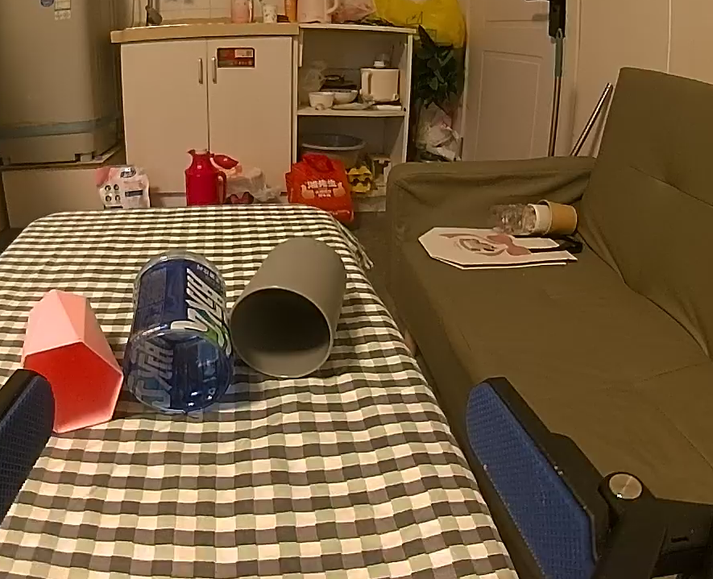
For the surface at (188,68) versus the surface at (457,75), closer to the camera is the surface at (188,68).
The distance between the lens and the surface at (389,189) is 1.15m.
Of the two, the surface at (344,160) and the surface at (515,370), the farther is the surface at (344,160).
Between the surface at (636,146) and the surface at (350,87), the lens is nearest to the surface at (636,146).
A straight line from the surface at (515,370) to the surface at (344,160) would be 1.50m long.
The real-world distance between the surface at (457,75) and the surface at (350,87) is approximately 0.50m.
